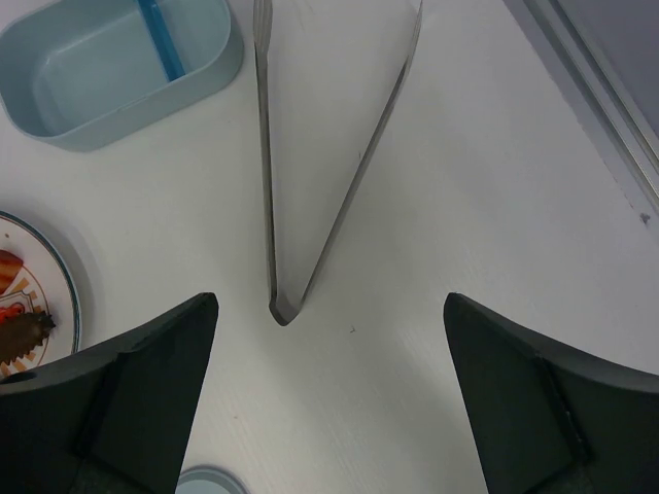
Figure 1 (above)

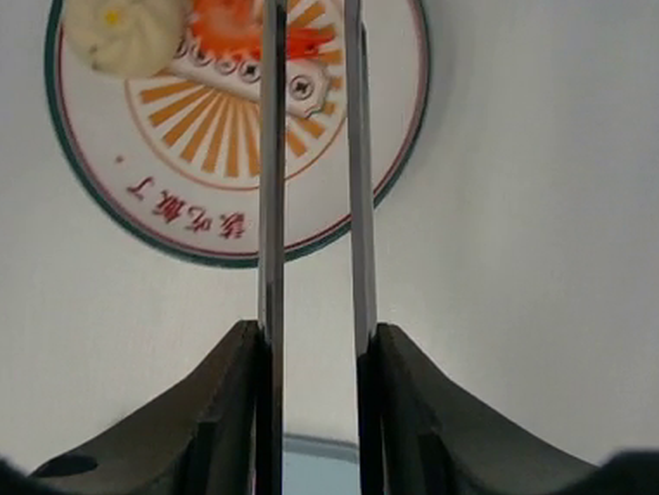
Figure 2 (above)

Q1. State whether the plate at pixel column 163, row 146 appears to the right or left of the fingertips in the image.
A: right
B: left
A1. B

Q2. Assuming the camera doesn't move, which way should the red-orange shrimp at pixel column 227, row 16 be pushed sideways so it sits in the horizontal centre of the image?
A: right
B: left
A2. A

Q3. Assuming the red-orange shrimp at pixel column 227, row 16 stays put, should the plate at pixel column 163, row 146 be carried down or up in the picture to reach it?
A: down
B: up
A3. B

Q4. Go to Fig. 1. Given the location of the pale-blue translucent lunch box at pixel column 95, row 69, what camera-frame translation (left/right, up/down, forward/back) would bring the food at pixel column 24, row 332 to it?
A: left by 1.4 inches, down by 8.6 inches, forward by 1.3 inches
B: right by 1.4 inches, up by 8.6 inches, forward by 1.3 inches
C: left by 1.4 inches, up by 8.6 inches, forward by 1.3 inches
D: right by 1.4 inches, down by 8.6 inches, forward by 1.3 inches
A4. B

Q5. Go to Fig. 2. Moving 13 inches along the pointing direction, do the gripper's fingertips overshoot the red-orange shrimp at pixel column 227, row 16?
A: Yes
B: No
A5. A

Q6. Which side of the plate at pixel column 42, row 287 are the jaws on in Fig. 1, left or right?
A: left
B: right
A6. B

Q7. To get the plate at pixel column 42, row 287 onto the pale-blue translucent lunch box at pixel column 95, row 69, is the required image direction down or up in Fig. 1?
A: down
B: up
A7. B

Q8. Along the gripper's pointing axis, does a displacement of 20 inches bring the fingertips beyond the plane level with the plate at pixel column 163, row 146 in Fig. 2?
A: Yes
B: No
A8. A

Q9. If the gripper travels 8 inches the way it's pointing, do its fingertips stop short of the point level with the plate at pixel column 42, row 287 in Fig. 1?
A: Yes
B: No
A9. B

